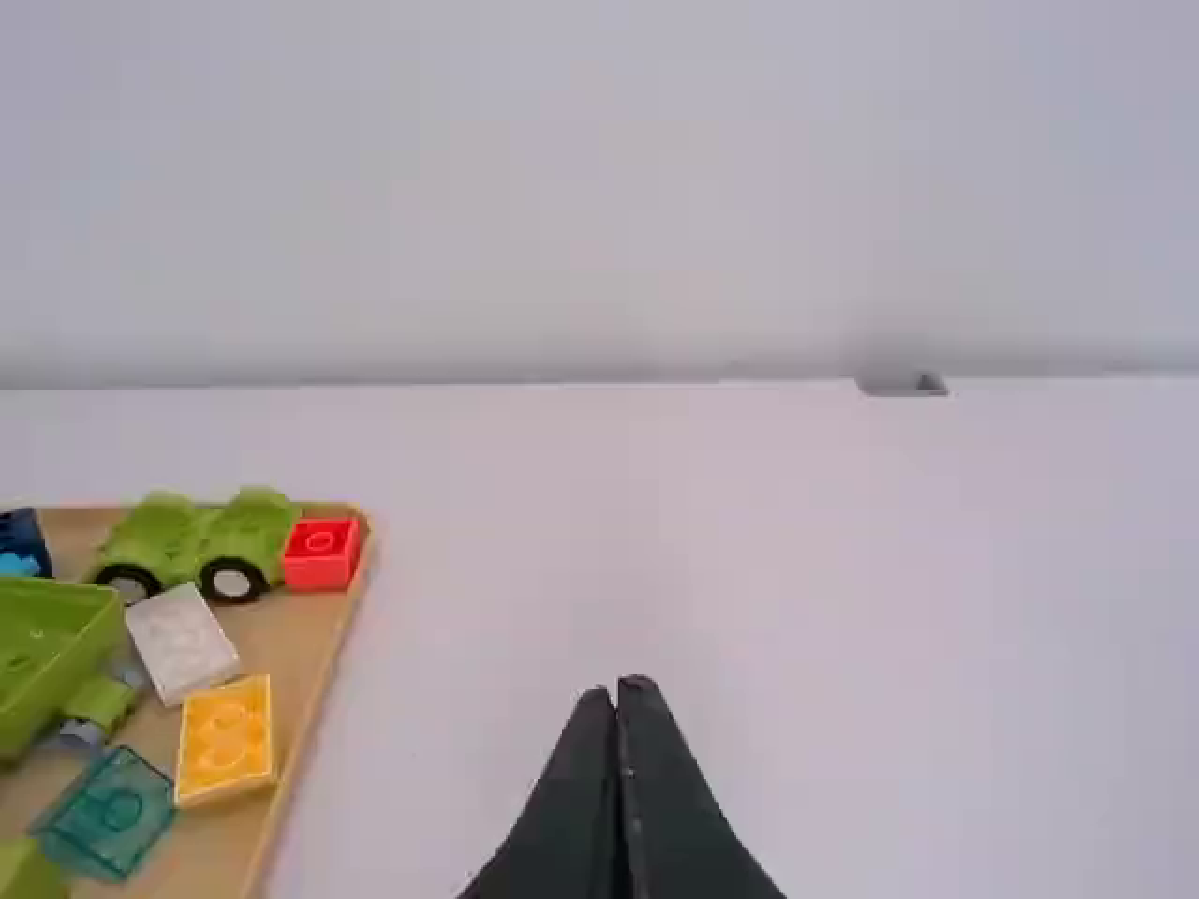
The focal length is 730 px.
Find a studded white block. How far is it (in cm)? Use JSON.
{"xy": [186, 643], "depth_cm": 32.3}
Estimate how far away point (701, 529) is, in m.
0.42
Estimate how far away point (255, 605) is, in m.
0.36
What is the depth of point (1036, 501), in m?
0.44
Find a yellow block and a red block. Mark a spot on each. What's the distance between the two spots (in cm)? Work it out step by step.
Yellow block: pixel (225, 740), depth ~ 27.1 cm
Red block: pixel (321, 551), depth ~ 36.4 cm
Gap in the image plane ~ 5.9 cm
Depth gap = 36.4 - 27.1 = 9.3 cm
Total distance = sqrt(gap in the image plane**2 + depth gap**2) = sqrt(5.9**2 + 9.3**2) = 11.0 cm
